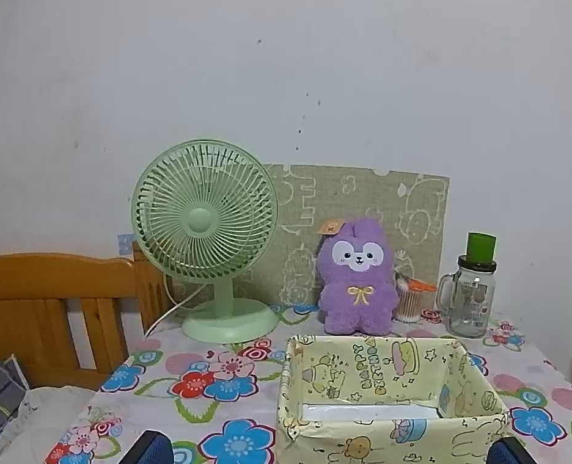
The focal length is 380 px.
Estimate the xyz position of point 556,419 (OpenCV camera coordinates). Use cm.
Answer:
(35.0, 22.2, 34.7)

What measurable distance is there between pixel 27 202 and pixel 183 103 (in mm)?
454

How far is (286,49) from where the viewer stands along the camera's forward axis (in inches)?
27.01

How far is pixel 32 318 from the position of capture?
786 mm

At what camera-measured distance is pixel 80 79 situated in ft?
2.351

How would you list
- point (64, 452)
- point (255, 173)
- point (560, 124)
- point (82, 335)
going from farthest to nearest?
point (82, 335) → point (560, 124) → point (255, 173) → point (64, 452)

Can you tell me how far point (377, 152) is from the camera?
2.323 feet

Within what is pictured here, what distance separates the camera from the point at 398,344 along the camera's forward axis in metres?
0.385

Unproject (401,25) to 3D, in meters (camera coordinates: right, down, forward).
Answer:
(0.211, -0.434, 0.659)

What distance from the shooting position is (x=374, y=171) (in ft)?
2.345

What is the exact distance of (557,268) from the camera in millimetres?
705

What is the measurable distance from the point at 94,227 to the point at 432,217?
0.720 m

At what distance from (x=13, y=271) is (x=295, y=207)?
2.339 ft

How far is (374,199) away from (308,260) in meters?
0.179

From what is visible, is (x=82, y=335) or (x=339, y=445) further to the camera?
(x=82, y=335)

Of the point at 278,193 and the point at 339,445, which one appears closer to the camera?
the point at 339,445

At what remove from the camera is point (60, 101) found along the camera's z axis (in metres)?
0.727

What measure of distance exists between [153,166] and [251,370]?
1.062 feet

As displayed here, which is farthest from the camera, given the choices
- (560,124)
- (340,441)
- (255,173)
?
(560,124)

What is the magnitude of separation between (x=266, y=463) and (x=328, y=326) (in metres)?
0.328

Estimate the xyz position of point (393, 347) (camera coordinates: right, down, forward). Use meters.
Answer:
(0.117, 0.124, 0.385)

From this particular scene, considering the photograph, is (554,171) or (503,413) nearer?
(503,413)

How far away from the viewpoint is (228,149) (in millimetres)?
512
